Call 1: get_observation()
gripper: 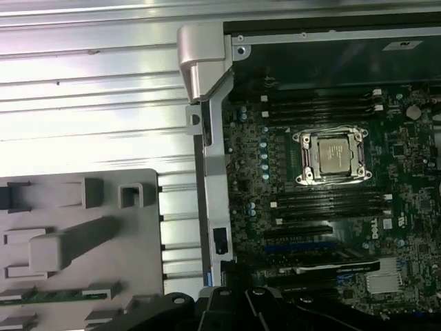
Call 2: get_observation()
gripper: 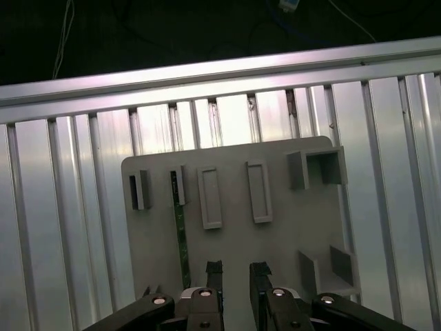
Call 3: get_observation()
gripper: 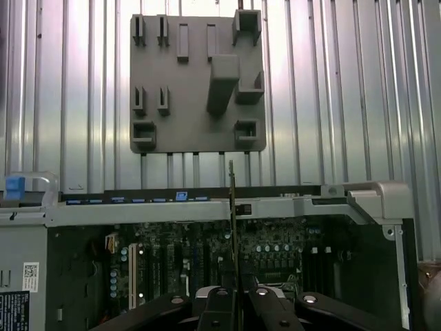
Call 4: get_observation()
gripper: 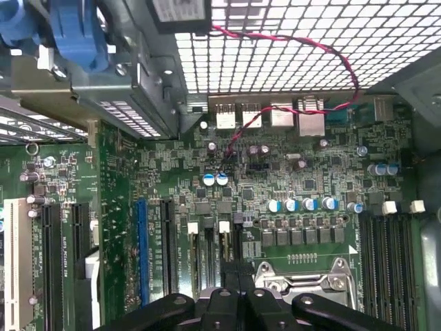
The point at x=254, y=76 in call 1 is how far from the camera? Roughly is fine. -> The camera is 30 cm from the point at x=254, y=76 in call 1.
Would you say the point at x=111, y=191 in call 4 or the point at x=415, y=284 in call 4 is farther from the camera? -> I think the point at x=415, y=284 in call 4.
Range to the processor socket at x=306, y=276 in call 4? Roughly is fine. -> The camera is 19 cm from the processor socket at x=306, y=276 in call 4.
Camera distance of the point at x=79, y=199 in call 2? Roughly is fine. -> It's 27 cm away.
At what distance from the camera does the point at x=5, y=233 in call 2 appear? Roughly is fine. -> 26 cm, roughly.
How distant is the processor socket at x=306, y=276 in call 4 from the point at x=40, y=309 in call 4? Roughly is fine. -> Somewhere around 19 cm.
